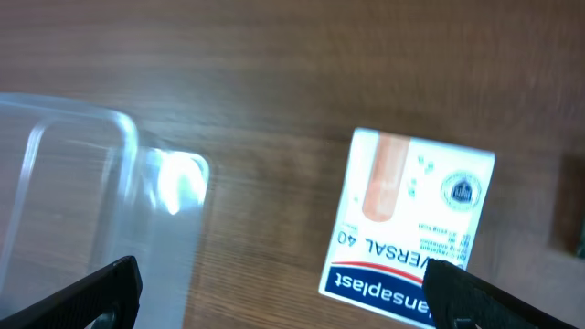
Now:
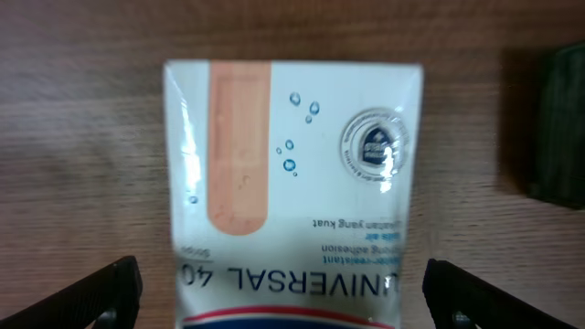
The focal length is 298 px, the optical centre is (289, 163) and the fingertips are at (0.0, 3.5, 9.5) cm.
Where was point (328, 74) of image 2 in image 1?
[441, 149]
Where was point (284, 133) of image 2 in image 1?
[412, 175]
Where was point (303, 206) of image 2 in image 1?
[415, 214]
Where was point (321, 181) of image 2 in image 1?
[427, 203]
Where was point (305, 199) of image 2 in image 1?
[416, 211]
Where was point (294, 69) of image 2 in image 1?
[423, 144]
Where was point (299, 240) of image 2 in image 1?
[408, 232]
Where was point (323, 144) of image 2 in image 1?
[432, 184]
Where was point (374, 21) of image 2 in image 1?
[472, 122]
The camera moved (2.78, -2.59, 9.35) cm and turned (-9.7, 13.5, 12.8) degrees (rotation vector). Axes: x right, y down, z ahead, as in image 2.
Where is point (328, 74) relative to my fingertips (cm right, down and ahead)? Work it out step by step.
Match in image 1: (441, 149)
Lens distortion: small, but the point shifts too little to triangulate reliably
Depth by eye ≈ 9.0 cm
Right of the camera = (x - centre x) · depth / focal length = (328 - 289) · 9.0 / 298 = 1.2 cm
Down from the camera = (y - centre y) · depth / focal length = (74 - 163) · 9.0 / 298 = -2.7 cm
From the fingertips = (right, down, depth) - fingertips = (1.2, -2.7, 9.0) - (0.0, 3.5, 9.5) = (1.2, -6.2, -0.5) cm
Would the fingertips close on that exact spot? no
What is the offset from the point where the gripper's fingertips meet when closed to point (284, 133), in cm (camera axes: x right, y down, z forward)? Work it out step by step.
Match in image 1: (412, 175)
Lens distortion: small
Corrected for the turn = (412, 175) rotated by (9.7, -13.5, -12.8) degrees = (331, 107)
Shift in x = 331 - 284 = 47 px
Pixels from centre = 331 - 289 = 42 px
Depth = (focal length · move right - pixels from centre · move ahead) / shift = (298 · 2.78 - 42 · 9.35) / 47 = (828.44 - 392.7) / 47 = 435.74 / 47 = 9.3 cm
Right of the camera = (x - centre x) · depth / focal length = (284 - 289) · 9.3 / 298 = -0.2 cm
Down from the camera = (y - centre y) · depth / focal length = (133 - 163) · 9.3 / 298 = -0.9 cm
From the fingertips = (right, down, depth) - fingertips = (-0.2, -0.9, 9.3) - (0.0, 3.5, 9.5) = (-0.2, -4.4, -0.2) cm
Would the fingertips close on that exact spot? no
